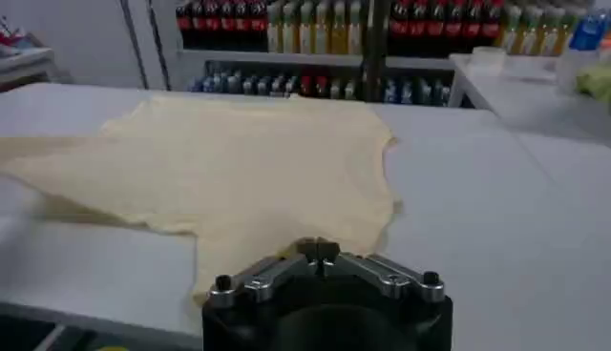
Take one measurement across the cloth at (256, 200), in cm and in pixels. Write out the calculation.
Actual size: about 46.3 cm
Edges: (58, 196), (393, 203)
Size in pixels = sqrt((393 - 58)^2 + (203 - 196)^2) = 335 px
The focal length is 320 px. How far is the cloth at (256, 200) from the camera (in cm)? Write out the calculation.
Depth = focal length * actual size / size in pixels = 320 * 46.3 / 335 = 44.2 cm
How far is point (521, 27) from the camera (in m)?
1.242
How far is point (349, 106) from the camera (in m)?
0.718
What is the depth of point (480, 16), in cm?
125.4
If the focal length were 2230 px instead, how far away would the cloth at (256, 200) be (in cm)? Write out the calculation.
Depth = focal length * actual size / size in pixels = 2230 * 46.3 / 335 = 308.2 cm
